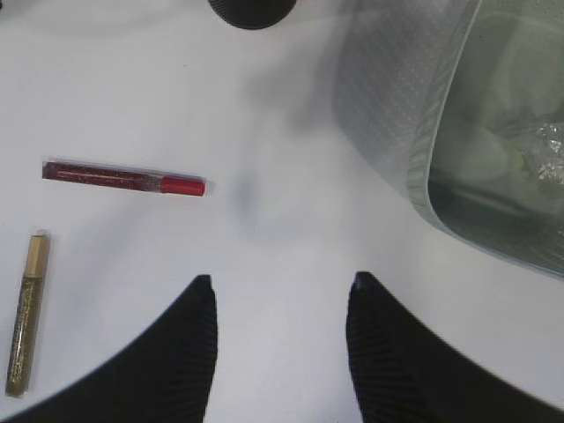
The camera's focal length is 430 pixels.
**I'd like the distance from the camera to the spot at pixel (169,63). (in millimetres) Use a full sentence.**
Along the camera's viewing axis, the spot at pixel (169,63) is 355mm out.

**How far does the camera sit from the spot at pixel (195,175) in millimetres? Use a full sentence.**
The spot at pixel (195,175) is at a depth of 353mm.

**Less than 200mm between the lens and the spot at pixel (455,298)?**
no

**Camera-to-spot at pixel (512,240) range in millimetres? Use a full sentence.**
The camera is separated from the spot at pixel (512,240) by 342mm.

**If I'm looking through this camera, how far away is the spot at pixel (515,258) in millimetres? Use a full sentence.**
The distance between the lens and the spot at pixel (515,258) is 268mm.

